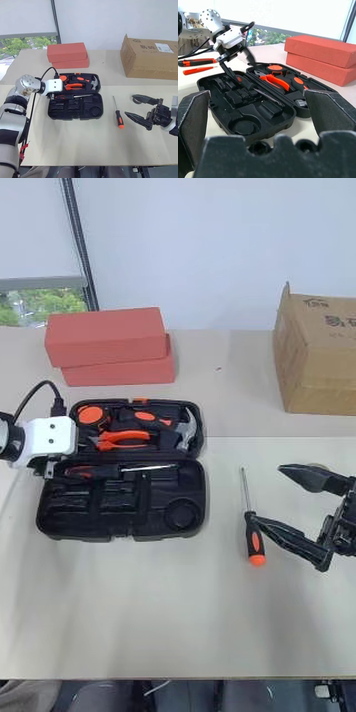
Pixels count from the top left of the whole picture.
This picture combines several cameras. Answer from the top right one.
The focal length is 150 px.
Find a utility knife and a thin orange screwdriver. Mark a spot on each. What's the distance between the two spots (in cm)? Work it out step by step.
Utility knife: at (197, 61), depth ≈ 54.6 cm
Thin orange screwdriver: at (199, 69), depth ≈ 51.2 cm
Difference across the image ≈ 3.8 cm
Depth difference = 54.6 - 51.2 = 3.4 cm
Straight-line distance = sqrt(difference across the image^2 + depth difference^2) = sqrt(3.8^2 + 3.4^2) = 5.1 cm
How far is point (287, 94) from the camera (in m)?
0.381
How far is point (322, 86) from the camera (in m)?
0.400
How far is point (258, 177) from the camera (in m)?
0.039
